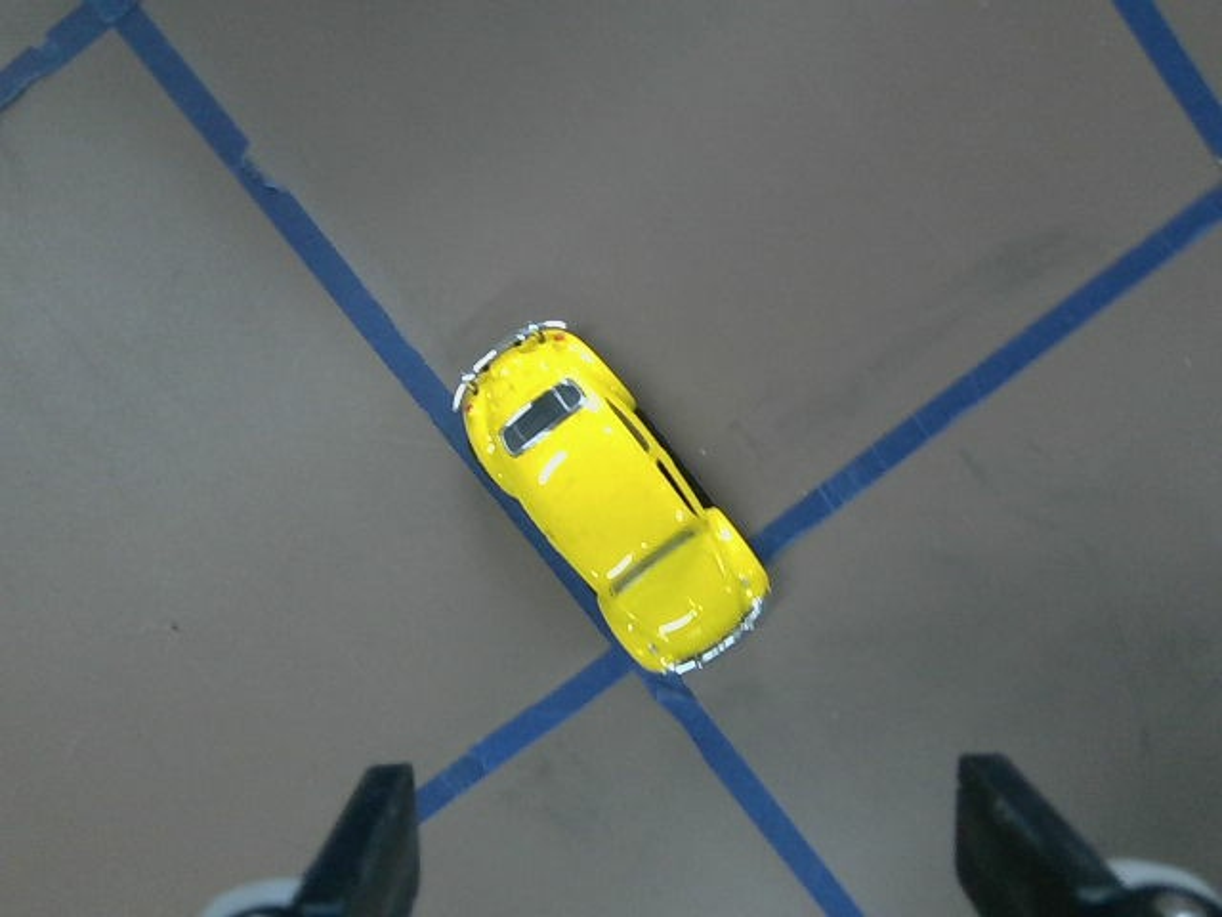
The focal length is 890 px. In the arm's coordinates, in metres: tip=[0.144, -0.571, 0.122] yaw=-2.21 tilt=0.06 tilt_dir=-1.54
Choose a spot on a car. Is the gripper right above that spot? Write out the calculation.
Car: pixel (558, 430)
Going straight down, the gripper lands at: (641, 632)
Offset right in the picture ~ -0.022 m
Offset up in the picture ~ 0.060 m
Picture right, in the arm's axes = (cos(yaw), sin(yaw)) = (cos(-2.21), sin(-2.21)) = (-0.597, -0.803)
Picture up, in the arm's axes = (-sin(yaw), cos(yaw)) = (0.803, -0.597)
Move = offset right * picture right + offset up * picture up = -0.022 * (-0.597, -0.803) + 0.060 * (0.803, -0.597) = (0.061, -0.018) m
New position = tip + move = (0.144, -0.571) + (0.061, -0.018) = (0.205, -0.589) m
Distance to move = sqrt(0.061**2 + (-0.018)**2) = 0.064 m
Lined up (within 0.02 m)? 0.064 >= 0.02, so no
